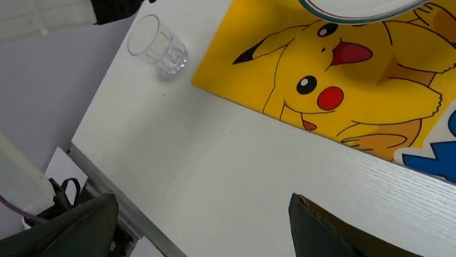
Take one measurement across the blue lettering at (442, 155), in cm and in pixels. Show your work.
Physical size ~ 3.8 cm
Endpoints: (442, 142), (442, 177)
Size in pixels = 177 - 142 = 35 px
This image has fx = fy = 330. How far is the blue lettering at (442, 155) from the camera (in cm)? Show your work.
Depth = focal length * physical size / size in pixels = 330 * 3.8 / 35 = 35.8 cm
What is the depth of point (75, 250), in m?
0.106
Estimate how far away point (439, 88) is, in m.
0.361
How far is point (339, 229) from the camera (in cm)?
10.1
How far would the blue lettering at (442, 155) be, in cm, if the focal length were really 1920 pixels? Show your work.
Depth = focal length * physical size / size in pixels = 1920 * 3.8 / 35 = 208.5 cm
